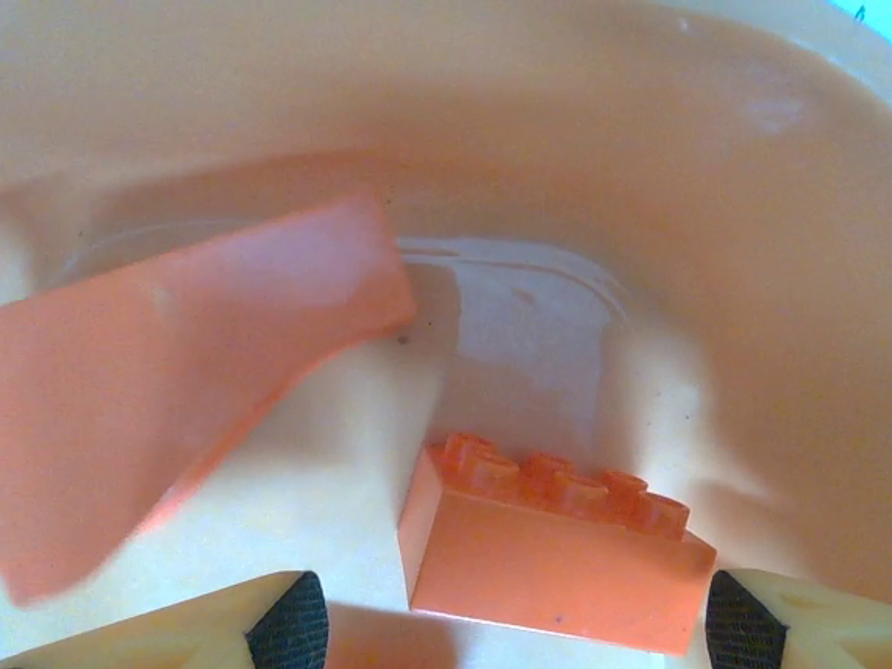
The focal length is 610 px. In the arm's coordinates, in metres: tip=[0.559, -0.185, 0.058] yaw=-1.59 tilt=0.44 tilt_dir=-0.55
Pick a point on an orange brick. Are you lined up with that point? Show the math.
Orange brick: pixel (536, 546)
Spot straight below the gripper: (511, 588)
Offset right in the picture: about 0.005 m
Offset up in the picture: about 0.006 m
Picture right, in the arm's axes = (cos(yaw), sin(yaw)) = (cos(-1.59), sin(-1.59)) = (-0.019, -1.000)
Picture up, in the arm's axes = (-sin(yaw), cos(yaw)) = (1.000, -0.019)
Move = offset right * picture right + offset up * picture up = 0.005 * (-0.019, -1.000) + 0.006 * (1.000, -0.019) = (0.006, -0.005) m
Goal = tip + move = (0.559, -0.185) + (0.006, -0.005) = (0.565, -0.190) m
Distance to move = sqrt(0.006^2 + (-0.005)^2) = 0.008 m
Lined up (within 0.02 m)? 0.008 < 0.02, so yes
